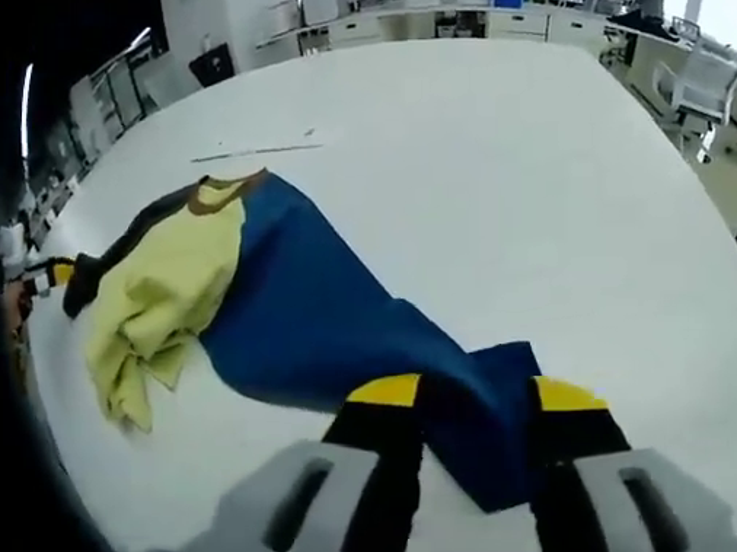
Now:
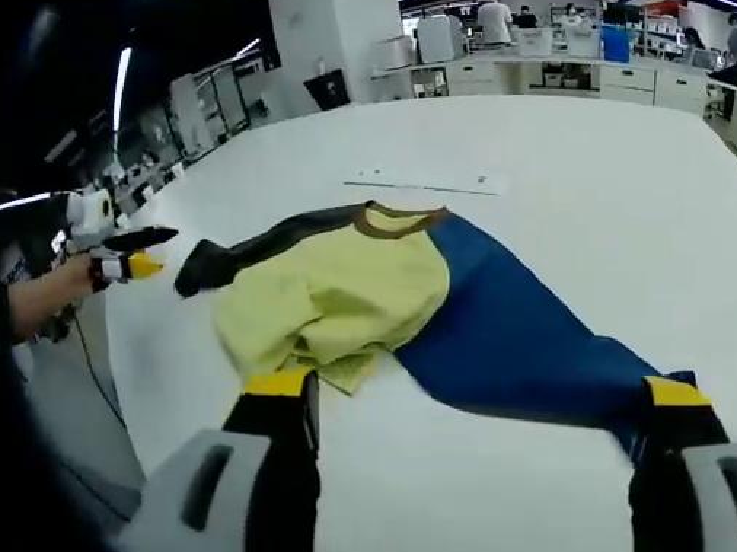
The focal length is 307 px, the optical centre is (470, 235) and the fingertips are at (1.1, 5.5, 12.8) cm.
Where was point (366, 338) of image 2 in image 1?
[168, 326]
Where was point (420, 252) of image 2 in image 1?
[229, 223]
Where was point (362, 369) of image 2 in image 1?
[178, 361]
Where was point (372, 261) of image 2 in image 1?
[186, 241]
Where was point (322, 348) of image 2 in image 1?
[141, 344]
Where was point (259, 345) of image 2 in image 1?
[94, 351]
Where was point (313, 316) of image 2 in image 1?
[132, 312]
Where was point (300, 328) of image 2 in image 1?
[121, 326]
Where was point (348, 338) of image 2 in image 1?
[155, 329]
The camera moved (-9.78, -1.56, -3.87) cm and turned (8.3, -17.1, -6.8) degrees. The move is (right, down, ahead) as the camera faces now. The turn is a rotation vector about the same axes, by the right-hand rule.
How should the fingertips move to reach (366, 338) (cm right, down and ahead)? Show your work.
Same point in image 1: (168, 326)
Lens distortion: too large to triangulate
Depth by eye ≈ 21.9 cm
Right of the camera ≈ -8.1 cm
Down from the camera ≈ 8.0 cm
From the fingertips = (right, down, depth) − fingertips = (-8.1, 8.0, 21.9) − (1.1, 5.5, 12.8) = (-9.2, 2.5, 9.1) cm
Would the fingertips close on that exact spot? no
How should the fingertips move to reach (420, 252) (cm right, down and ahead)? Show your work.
Same point in image 1: (229, 223)
Lens distortion: too large to triangulate
Depth by eye ≈ 32.6 cm
Right of the camera = (x − centre x) × depth / focal length = (420 − 470) × 32.6 / 307 = -5.3 cm
Down from the camera = (y − centre y) × depth / focal length = (252 − 235) × 32.6 / 307 = 1.8 cm
From the fingertips = (right, down, depth) − fingertips = (-5.3, 1.8, 32.6) − (1.1, 5.5, 12.8) = (-6.4, -3.7, 19.8) cm
Would the fingertips close on that exact spot? no
